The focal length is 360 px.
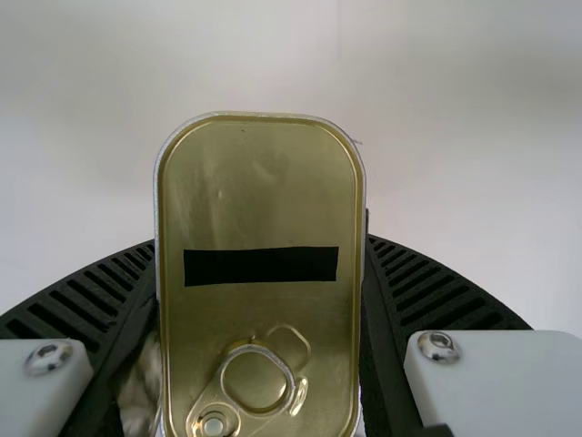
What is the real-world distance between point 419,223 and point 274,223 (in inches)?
9.59

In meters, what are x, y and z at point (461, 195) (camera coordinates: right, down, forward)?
(0.156, -0.016, 0.323)

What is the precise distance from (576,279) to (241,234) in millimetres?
396

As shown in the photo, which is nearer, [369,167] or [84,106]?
[84,106]

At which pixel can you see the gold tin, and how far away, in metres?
[264,201], 0.099 metres

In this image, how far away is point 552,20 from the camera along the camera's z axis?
0.347 meters

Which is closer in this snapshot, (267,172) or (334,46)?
(267,172)

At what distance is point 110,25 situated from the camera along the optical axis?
0.256 m

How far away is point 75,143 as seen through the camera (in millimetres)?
251

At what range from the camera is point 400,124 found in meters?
0.309

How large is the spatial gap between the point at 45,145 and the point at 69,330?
0.222 m

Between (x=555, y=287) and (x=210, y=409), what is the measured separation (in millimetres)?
377

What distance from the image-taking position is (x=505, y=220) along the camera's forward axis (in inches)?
13.11

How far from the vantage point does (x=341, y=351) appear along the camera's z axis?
10.2 cm

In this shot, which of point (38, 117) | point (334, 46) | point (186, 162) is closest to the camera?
point (186, 162)

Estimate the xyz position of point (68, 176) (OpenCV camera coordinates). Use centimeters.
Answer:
(-15.8, -2.6, 24.9)

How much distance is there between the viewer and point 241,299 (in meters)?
0.098

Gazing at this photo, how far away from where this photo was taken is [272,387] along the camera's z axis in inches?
3.88
